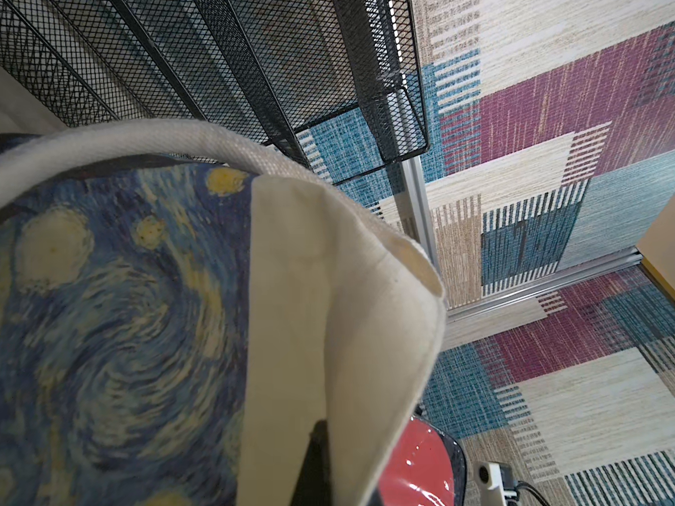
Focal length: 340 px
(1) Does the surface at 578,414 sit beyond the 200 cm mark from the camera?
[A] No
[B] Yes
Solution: A
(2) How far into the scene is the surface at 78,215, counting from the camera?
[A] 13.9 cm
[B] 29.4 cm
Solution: A
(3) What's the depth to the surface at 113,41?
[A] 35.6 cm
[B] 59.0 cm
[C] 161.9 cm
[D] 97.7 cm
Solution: A
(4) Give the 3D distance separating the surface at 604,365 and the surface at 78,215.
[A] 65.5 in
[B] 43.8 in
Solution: B
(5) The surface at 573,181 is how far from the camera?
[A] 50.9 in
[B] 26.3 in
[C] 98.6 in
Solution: B
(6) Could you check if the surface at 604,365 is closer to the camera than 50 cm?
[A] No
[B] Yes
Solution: A
